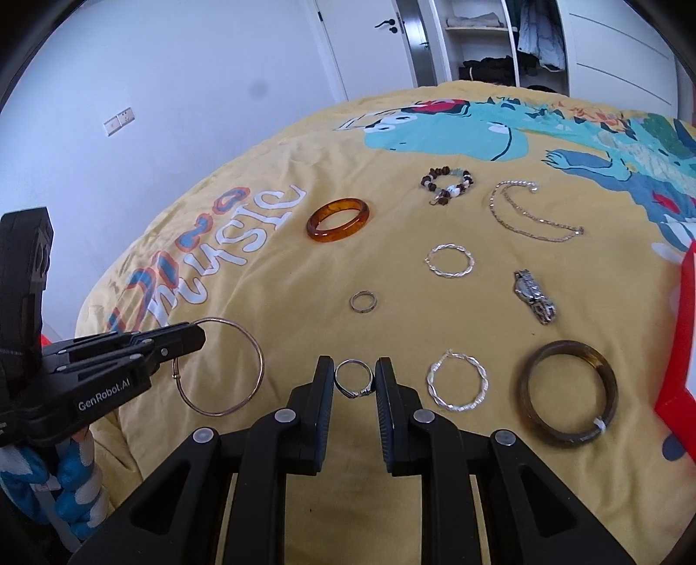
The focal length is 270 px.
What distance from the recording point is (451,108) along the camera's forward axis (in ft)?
1.68

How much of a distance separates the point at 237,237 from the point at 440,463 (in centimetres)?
34.5

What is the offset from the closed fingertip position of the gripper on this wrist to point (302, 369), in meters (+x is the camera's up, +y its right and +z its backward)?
(-0.015, -0.037, -0.051)

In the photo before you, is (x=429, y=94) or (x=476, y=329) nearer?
(x=476, y=329)

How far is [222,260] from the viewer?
29.8cm

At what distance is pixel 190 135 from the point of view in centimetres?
110.1

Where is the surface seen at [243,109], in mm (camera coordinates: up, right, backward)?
(1221, -719, -1326)

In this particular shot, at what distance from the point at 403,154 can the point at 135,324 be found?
0.46m

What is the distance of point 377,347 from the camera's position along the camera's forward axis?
7.09 inches

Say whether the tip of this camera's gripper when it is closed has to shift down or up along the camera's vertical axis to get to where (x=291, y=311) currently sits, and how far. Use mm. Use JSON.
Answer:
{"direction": "up", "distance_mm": 24}

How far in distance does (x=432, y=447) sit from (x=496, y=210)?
0.25m

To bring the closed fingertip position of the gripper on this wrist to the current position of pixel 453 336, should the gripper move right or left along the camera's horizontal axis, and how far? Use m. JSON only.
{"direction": "right", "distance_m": 0.066}

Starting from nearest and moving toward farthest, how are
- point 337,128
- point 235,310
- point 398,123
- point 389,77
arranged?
point 235,310, point 398,123, point 337,128, point 389,77

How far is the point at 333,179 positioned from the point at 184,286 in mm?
255

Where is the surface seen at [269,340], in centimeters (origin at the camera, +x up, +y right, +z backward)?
(-3.5, -6.8, -20.5)

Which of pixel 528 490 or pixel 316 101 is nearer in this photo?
pixel 528 490

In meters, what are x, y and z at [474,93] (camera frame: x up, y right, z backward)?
(0.672, 0.398, -0.629)

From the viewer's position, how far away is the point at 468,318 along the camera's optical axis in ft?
0.58

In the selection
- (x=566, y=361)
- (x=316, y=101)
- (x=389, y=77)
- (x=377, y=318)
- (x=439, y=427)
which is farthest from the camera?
(x=316, y=101)

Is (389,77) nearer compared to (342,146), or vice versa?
(342,146)

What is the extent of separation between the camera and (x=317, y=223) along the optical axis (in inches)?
11.89

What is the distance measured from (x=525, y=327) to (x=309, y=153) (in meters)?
0.49

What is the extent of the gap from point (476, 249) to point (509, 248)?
32 mm

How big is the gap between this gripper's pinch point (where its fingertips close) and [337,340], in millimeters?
64

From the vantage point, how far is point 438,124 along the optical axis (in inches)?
17.90

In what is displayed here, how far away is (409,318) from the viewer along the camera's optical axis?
190 mm

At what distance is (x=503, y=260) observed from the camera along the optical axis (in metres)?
0.20
